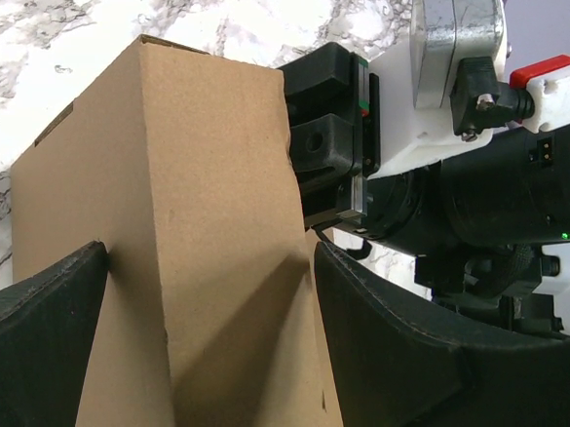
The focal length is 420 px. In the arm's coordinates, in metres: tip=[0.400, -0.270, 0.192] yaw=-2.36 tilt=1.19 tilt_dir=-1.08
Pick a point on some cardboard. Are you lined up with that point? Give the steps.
Cardboard: at (153, 174)
Spot straight below the gripper: (69, 271)
Error right in the picture ≈ -0.029 m (measured in the arm's xy plane; from this camera angle, the point appears right of the landing spot)
Error up in the picture ≈ 0.020 m
Picture right, in the arm's axes = (cos(yaw), sin(yaw)) = (cos(-2.36), sin(-2.36)) = (-0.710, -0.704)
Picture up, in the arm's axes = (-sin(yaw), cos(yaw)) = (0.704, -0.710)
Move = error right × picture right + error up × picture up = -0.029 × (-0.710, -0.704) + 0.020 × (0.704, -0.710) = (0.035, 0.006) m
New position = tip + move = (0.400, -0.270) + (0.035, 0.006) = (0.435, -0.264) m
Distance to move = √(0.035² + 0.006²) = 0.036 m
Lined up (within 0.02 m)? 0.036 ≥ 0.02, so no
